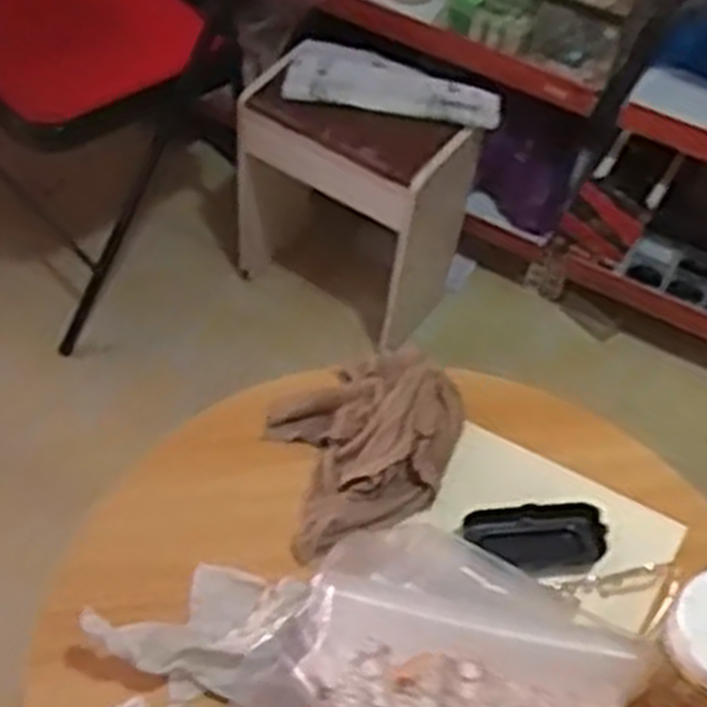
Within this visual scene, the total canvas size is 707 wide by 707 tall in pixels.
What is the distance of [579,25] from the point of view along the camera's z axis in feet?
5.281

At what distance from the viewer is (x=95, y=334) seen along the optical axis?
169.4 cm

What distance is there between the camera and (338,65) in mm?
1608

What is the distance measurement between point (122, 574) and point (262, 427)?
17.1cm

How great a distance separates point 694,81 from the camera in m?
1.706

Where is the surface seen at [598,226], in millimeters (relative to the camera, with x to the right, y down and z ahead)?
(379, -191, 1724)

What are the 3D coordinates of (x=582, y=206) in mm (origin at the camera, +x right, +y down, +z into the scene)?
(356, -223, 1734)

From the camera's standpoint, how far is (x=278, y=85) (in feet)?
5.250

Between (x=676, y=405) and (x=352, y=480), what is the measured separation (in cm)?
104.8

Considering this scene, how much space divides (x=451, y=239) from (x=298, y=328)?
296 millimetres

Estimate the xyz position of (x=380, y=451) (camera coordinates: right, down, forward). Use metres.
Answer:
(0.020, 0.080, 0.828)

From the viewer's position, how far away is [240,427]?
2.824 feet

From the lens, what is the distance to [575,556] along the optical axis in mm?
803

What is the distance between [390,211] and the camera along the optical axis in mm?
1543

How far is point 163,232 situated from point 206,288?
5.41 inches

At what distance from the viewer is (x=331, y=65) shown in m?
1.598

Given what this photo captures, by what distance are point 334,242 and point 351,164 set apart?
280 millimetres

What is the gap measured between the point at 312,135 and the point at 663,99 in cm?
54.6
